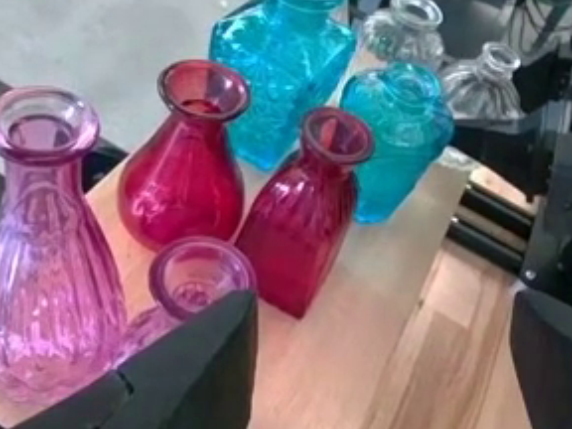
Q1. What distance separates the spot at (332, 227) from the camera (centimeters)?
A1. 32.1 centimeters

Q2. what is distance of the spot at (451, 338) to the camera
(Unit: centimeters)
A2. 55.4 centimeters

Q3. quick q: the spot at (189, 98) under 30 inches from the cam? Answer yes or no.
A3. yes

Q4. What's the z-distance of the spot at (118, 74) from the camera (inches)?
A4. 77.7 inches

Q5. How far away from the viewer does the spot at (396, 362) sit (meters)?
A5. 0.526 meters

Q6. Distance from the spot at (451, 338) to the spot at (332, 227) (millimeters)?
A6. 282 millimeters

